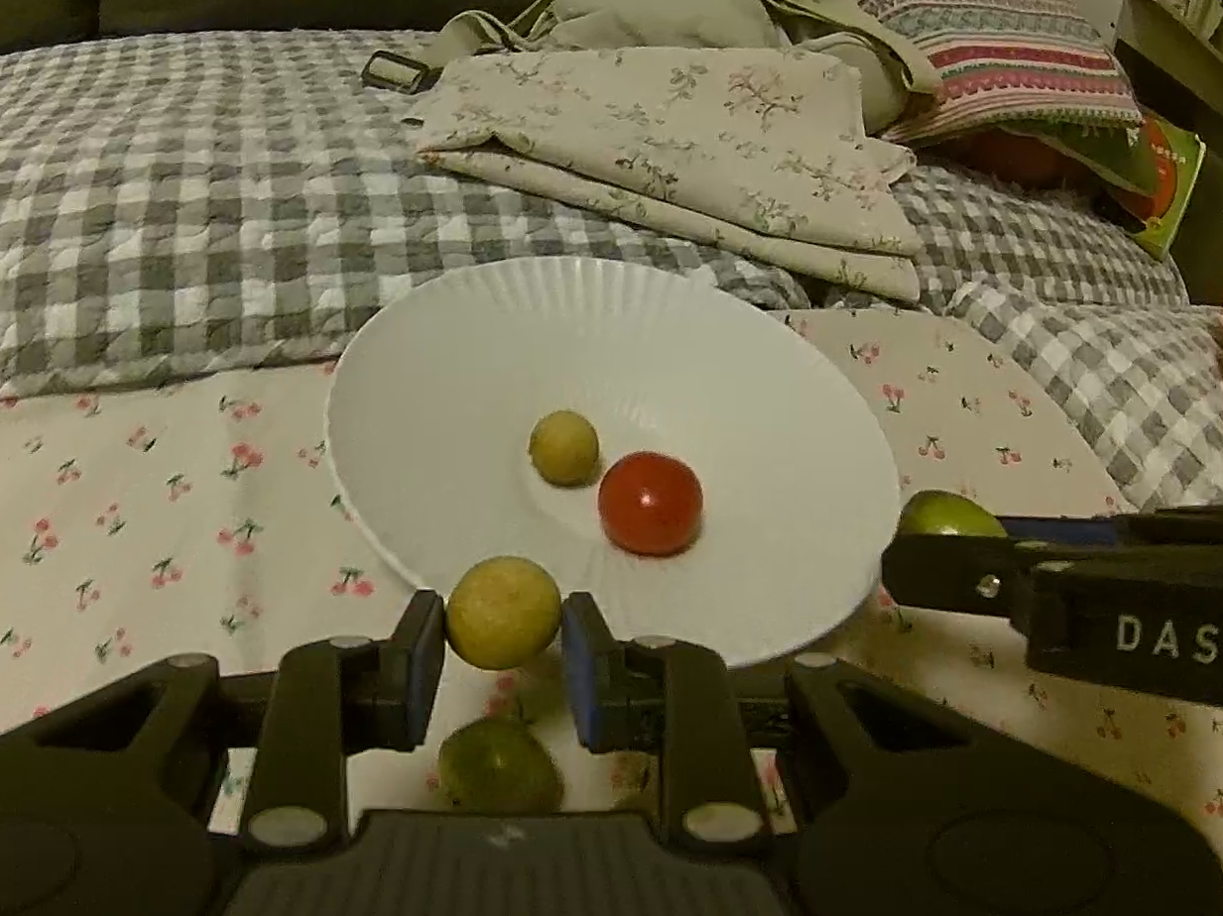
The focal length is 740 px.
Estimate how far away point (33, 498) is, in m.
0.250
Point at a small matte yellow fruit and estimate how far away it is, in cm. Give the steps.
Location: (505, 603)
Opposite edges: (503, 556), (503, 669)
Size in the image = 669 - 556 = 113 px
Physical size ≈ 2.3 cm
Depth = focal length · physical size / size in the image = 740 · 2.3 / 113 = 15.1 cm
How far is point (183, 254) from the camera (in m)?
0.307
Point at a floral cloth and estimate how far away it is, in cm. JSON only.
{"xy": [753, 156], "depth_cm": 44.9}
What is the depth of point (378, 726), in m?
0.104
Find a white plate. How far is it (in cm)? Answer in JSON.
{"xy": [444, 384], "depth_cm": 29.3}
